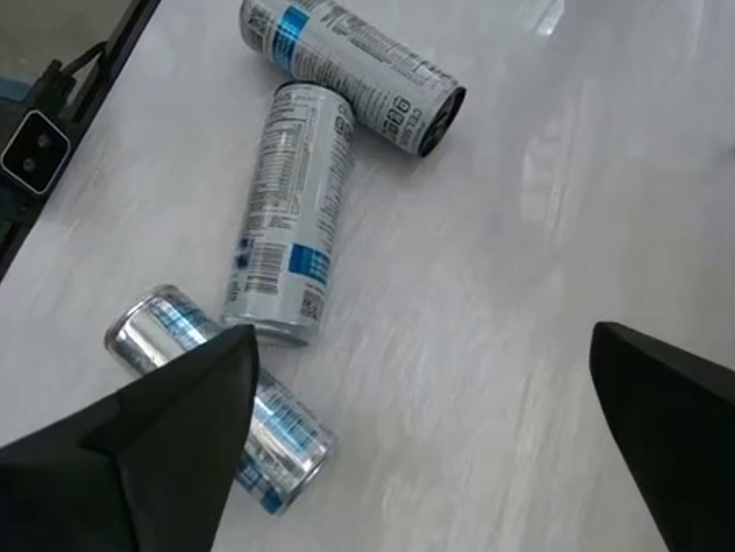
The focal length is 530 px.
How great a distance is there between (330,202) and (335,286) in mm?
58

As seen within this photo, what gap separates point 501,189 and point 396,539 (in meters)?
0.236

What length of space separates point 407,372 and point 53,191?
10.68 inches

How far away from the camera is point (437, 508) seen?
12.35 inches

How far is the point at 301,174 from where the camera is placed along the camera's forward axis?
31.6cm

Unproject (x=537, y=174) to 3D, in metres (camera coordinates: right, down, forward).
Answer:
(0.121, -0.072, 0.378)

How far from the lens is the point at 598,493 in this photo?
0.318 m

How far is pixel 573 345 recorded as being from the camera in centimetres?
34.4

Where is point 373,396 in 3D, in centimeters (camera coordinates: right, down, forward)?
(0.4, 7.5, 33.1)

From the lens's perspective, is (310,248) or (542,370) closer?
(310,248)

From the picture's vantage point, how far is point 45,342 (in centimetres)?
33.5

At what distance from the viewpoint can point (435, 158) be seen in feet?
1.245

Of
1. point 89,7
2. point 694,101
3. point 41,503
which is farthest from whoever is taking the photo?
point 89,7

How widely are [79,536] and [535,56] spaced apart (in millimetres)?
434

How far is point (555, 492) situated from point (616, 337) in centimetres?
25.8

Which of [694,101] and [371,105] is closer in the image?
[371,105]

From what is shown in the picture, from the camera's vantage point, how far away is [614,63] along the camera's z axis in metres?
0.406

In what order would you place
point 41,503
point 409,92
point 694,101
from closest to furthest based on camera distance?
1. point 41,503
2. point 409,92
3. point 694,101

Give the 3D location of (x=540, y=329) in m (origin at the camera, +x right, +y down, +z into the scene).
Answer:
(0.113, 0.035, 0.346)

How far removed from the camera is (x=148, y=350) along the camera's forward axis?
295 mm

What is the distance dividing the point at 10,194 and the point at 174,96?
13.0 cm

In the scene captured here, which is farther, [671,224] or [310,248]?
[671,224]

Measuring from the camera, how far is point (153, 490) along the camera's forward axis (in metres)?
0.066
